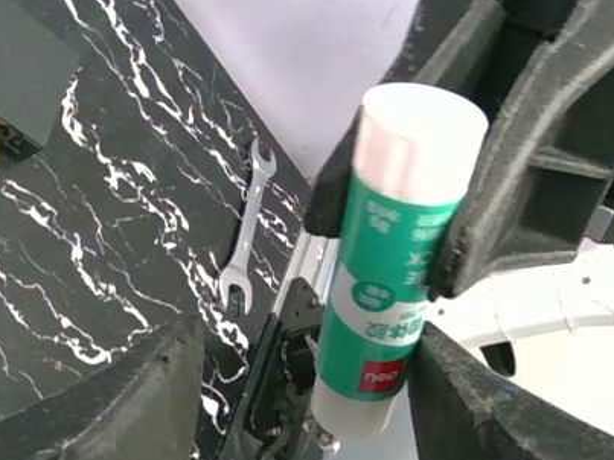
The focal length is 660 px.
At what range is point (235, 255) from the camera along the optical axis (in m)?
0.65

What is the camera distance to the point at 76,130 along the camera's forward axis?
1.767 ft

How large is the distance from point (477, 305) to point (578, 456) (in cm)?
50.1

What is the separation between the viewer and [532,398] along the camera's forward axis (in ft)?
0.30

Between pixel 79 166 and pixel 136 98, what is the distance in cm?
11.3

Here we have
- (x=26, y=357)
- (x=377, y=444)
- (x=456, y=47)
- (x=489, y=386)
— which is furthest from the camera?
(x=377, y=444)

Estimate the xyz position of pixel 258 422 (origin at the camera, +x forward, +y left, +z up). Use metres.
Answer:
(0.597, 0.044, -0.176)

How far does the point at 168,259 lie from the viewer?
58.1 cm

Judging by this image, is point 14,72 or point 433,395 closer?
point 433,395

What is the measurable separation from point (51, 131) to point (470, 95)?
440 mm

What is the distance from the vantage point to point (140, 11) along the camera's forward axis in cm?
66.0

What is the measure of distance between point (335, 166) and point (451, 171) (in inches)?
0.91

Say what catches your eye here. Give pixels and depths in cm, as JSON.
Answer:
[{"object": "green glue stick", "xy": [381, 285], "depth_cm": 11.4}]

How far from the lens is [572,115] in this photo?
15.0 cm

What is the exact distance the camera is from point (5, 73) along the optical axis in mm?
464

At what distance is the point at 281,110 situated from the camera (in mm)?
799

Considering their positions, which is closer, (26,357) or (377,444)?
(26,357)

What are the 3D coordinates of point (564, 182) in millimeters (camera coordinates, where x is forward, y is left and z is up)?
(153, -60, 11)
